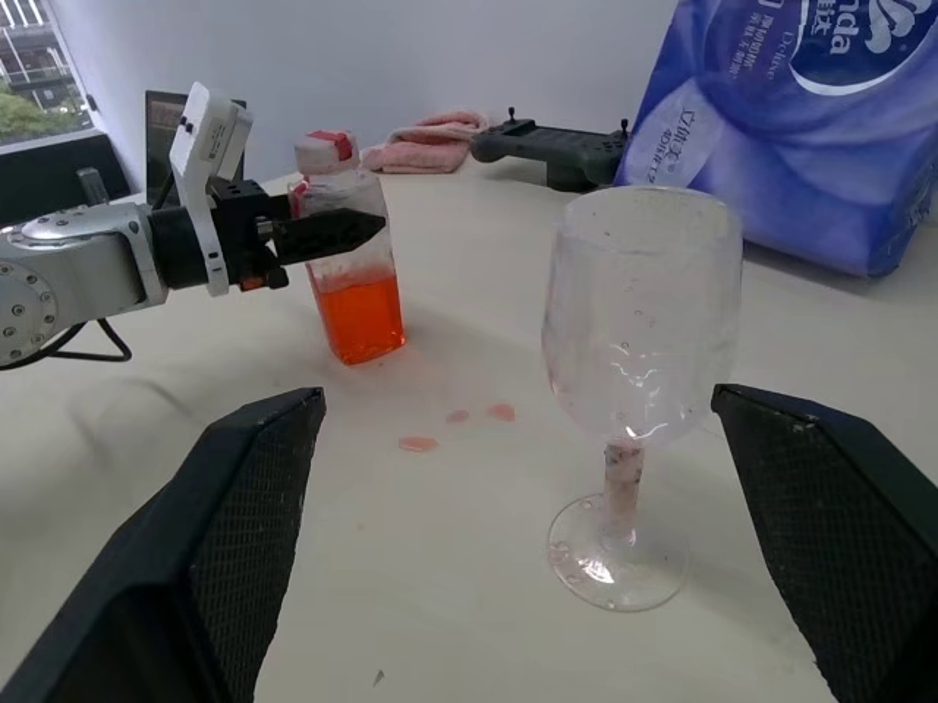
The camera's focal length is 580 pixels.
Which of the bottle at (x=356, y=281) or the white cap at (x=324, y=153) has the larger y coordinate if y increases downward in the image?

the bottle

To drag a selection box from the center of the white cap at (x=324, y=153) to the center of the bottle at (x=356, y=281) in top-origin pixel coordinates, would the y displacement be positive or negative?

positive

